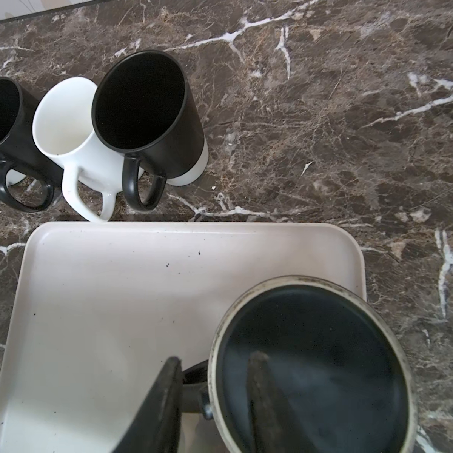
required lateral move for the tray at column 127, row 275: Left.
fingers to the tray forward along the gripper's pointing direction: 6.8 inches.
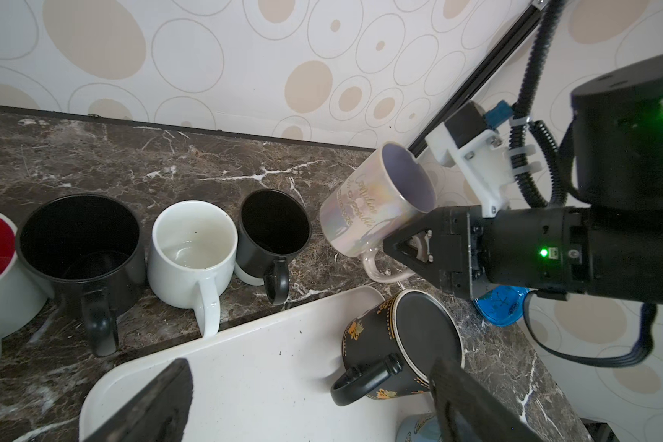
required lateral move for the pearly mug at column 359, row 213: Right.
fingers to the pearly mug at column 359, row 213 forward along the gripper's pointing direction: 7.4 inches.
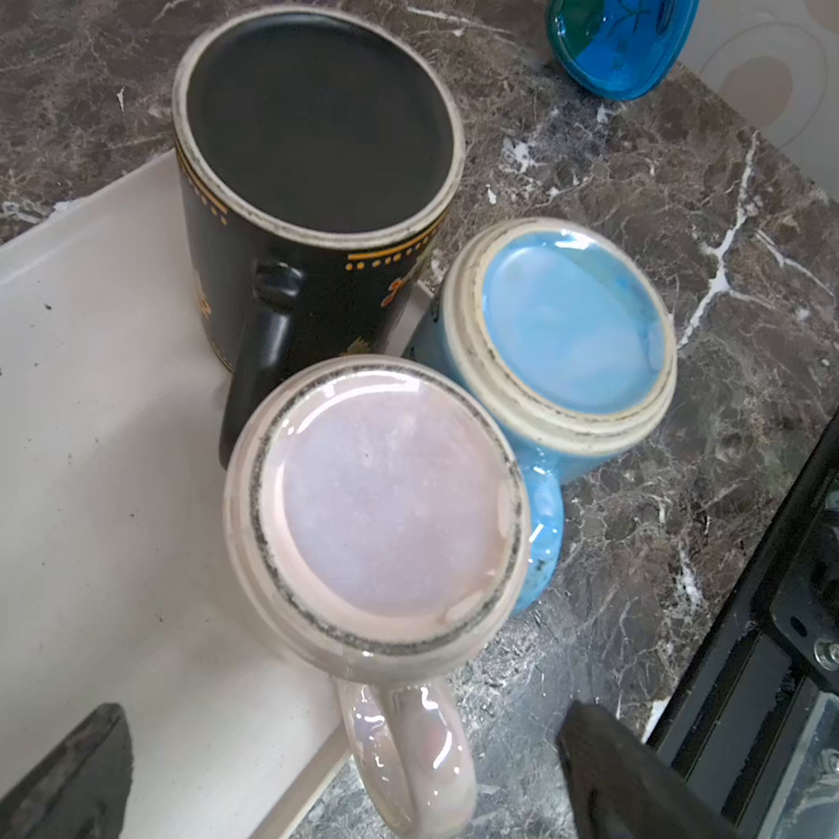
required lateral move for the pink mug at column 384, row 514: Right.
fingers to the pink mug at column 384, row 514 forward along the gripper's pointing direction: 1.9 inches.
